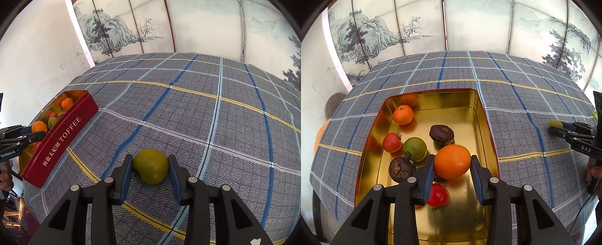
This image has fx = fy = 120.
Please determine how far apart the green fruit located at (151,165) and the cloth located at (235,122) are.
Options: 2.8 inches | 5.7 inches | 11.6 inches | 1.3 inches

5.7 inches

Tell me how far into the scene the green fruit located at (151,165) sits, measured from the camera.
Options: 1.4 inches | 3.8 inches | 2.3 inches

3.8 inches

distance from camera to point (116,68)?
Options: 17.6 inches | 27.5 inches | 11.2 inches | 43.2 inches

17.6 inches

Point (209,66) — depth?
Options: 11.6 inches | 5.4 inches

11.6 inches

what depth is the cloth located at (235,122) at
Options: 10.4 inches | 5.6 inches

5.6 inches

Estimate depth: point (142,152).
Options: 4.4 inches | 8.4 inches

4.4 inches

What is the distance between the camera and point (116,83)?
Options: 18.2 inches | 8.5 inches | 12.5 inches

12.5 inches

